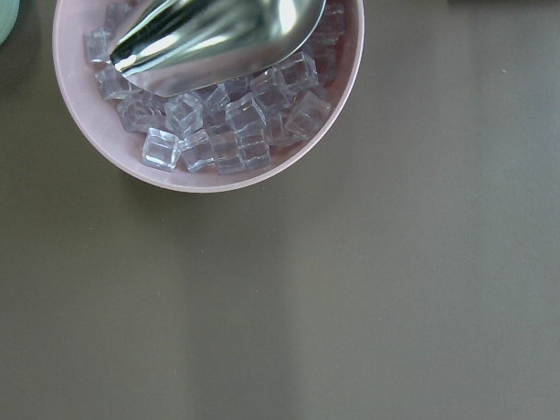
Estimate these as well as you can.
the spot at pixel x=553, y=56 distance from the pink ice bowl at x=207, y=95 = 26.7 cm
